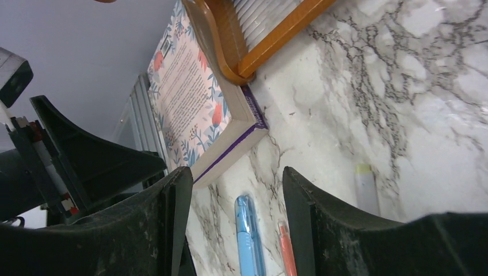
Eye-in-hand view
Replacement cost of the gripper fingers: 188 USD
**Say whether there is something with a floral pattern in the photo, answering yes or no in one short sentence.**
Yes, there is something with a floral pattern.

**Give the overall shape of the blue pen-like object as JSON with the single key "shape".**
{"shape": "long and thin"}

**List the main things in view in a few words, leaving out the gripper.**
Floral box or book, brown wooden object, pens or markers

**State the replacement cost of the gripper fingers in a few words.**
188 USD

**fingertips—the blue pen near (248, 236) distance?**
approx. 12.9 centimetres

